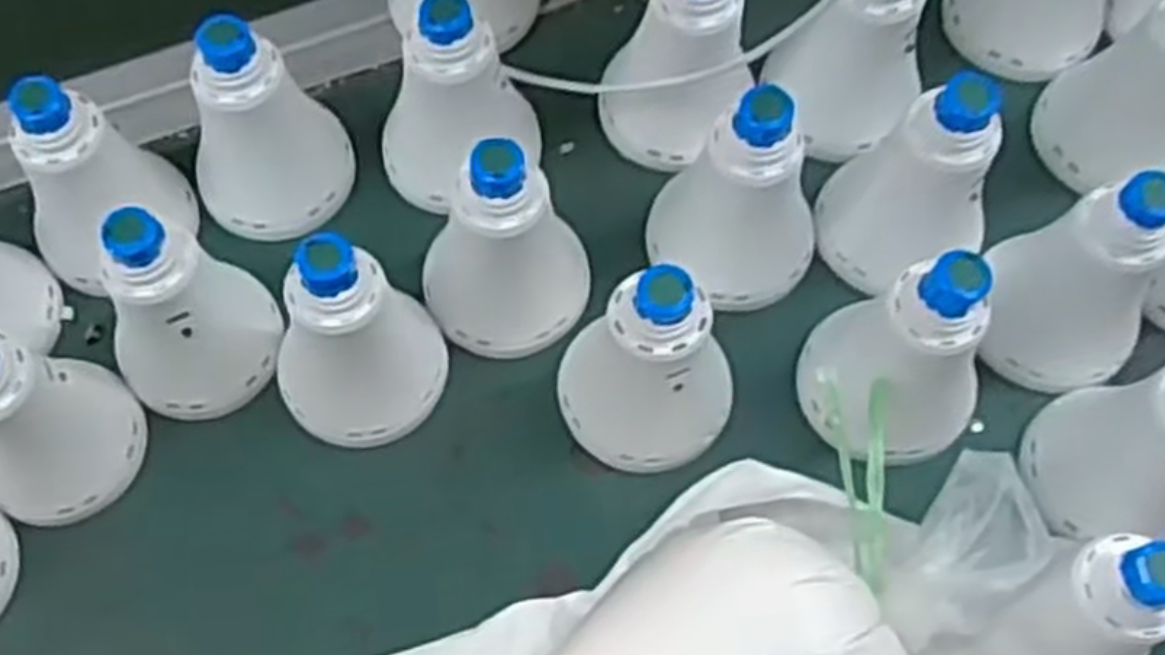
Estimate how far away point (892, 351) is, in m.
0.36
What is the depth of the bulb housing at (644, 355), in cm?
39.4
